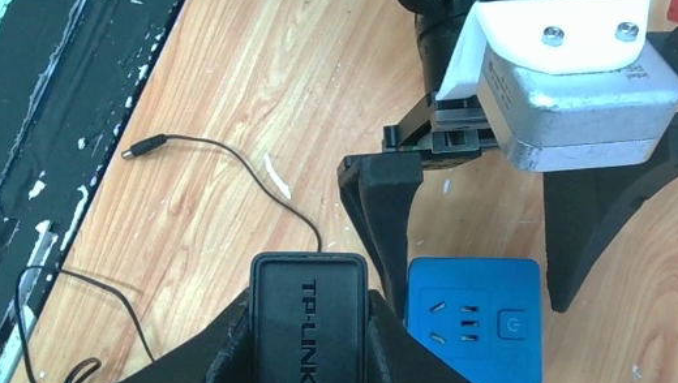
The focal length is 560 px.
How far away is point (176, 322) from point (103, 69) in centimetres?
18.1

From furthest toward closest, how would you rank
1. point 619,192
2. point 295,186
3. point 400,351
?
point 295,186, point 619,192, point 400,351

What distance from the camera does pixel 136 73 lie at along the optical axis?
0.387m

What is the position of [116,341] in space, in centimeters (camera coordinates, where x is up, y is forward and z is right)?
(-9.8, 35.6, -14.4)

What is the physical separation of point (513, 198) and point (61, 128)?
30.3 cm

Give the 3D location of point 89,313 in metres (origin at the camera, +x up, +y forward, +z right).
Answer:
(-0.080, 0.362, -0.164)

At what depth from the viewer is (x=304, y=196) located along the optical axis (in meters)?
0.357

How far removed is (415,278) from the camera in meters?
0.252

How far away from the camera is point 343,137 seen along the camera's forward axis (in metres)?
0.360

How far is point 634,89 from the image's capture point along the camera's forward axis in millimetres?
135

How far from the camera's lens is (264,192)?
1.184 feet

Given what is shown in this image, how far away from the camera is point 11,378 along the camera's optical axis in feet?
1.190

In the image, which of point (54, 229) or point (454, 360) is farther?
point (54, 229)

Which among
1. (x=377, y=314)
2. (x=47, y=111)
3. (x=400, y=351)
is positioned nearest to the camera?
(x=400, y=351)

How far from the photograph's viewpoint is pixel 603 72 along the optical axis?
0.139 meters

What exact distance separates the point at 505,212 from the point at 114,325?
0.847 feet

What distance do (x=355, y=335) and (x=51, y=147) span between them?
340mm

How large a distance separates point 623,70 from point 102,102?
341 millimetres

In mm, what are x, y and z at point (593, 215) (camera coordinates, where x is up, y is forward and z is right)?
(-11, 246, 112)

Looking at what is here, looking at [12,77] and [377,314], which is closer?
[377,314]

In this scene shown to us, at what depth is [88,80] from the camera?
15.38 inches

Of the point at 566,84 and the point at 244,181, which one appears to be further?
the point at 244,181

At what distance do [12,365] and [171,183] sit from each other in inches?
6.41
